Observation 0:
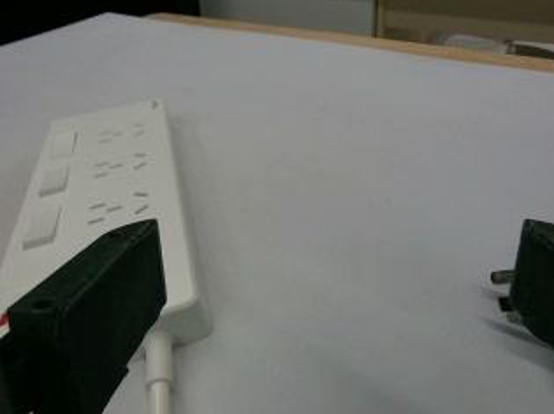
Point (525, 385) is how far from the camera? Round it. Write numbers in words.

Thirteen centimetres.

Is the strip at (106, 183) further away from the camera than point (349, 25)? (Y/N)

N.

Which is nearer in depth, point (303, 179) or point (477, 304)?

Point (477, 304).

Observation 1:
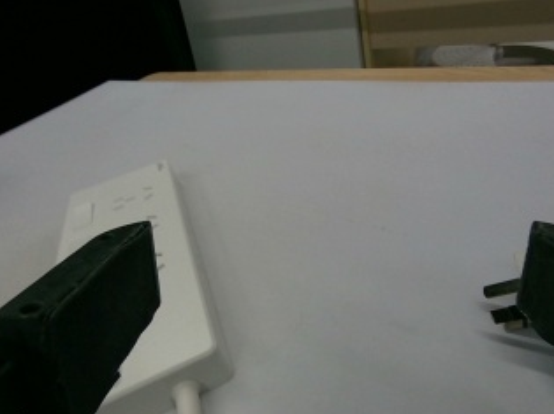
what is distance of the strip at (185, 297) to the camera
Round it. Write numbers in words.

Twenty centimetres.

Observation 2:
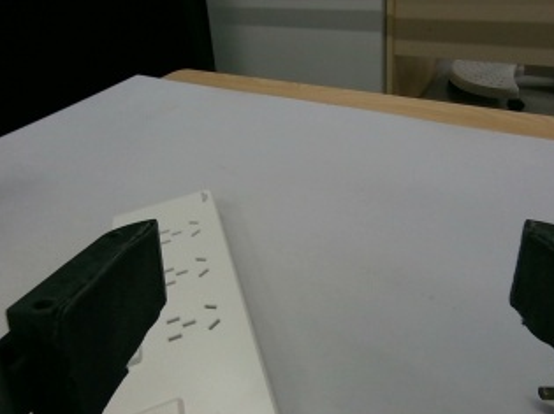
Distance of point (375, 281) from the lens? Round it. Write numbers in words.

Twenty-six centimetres.

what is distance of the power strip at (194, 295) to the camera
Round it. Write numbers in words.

Twenty-five centimetres.

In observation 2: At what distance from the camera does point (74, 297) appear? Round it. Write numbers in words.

Six centimetres.

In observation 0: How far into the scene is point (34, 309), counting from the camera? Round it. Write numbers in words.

Six centimetres.

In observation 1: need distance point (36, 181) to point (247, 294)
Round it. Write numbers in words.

Thirty-three centimetres.

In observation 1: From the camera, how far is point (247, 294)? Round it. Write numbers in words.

Twenty-two centimetres.

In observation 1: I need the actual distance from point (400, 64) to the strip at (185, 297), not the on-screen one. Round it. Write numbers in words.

One hundred eighty-four centimetres.

